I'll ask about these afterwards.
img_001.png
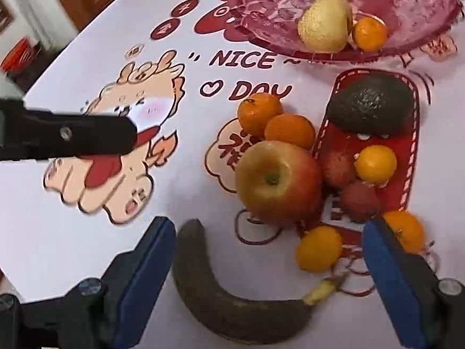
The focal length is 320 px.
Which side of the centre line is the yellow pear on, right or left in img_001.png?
Right.
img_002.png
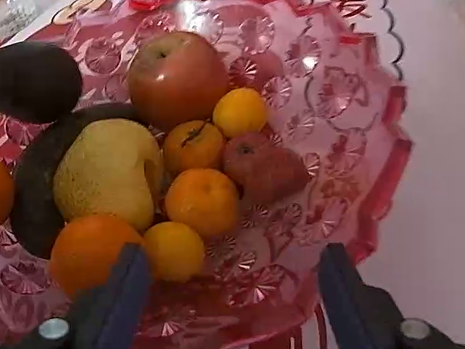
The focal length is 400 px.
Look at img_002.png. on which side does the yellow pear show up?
Left.
